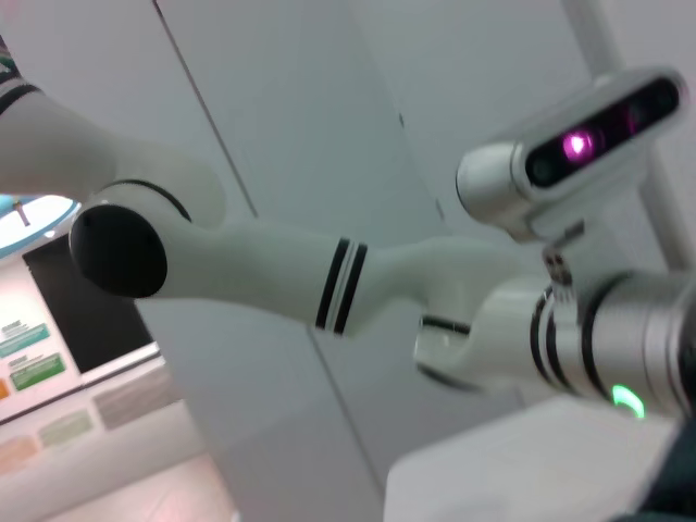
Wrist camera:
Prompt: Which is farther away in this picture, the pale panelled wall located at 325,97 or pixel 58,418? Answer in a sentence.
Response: Checking the pale panelled wall located at 325,97 against pixel 58,418, the farther from the camera turns out to be pixel 58,418.

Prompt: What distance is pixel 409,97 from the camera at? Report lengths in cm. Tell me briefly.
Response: Looking through the camera, pixel 409,97 is about 116.2 cm away.

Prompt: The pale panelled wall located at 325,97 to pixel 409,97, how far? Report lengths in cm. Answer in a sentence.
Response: The distance of the pale panelled wall located at 325,97 from pixel 409,97 is about 16.5 cm.

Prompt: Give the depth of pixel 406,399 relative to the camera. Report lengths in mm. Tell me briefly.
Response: The camera is separated from pixel 406,399 by 1280 mm.

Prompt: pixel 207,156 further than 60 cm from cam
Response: Yep.

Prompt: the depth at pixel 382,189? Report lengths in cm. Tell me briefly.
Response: The range from the camera to pixel 382,189 is 120.9 cm.

